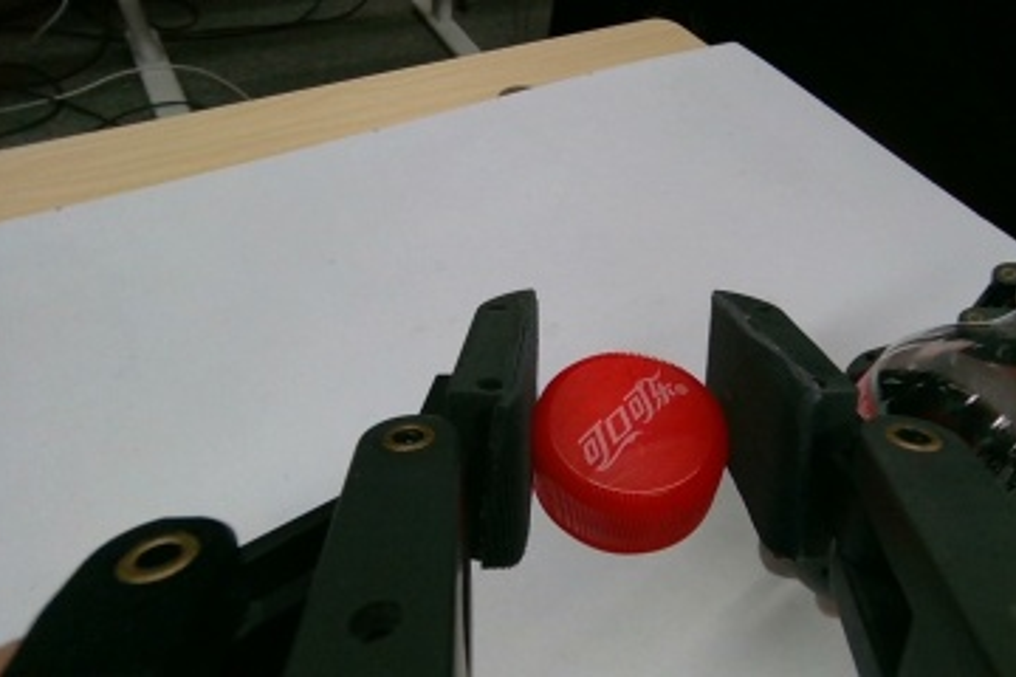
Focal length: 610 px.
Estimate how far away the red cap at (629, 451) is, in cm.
9.5
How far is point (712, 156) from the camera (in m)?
0.501
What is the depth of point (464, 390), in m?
0.080
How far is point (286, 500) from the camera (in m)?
0.283
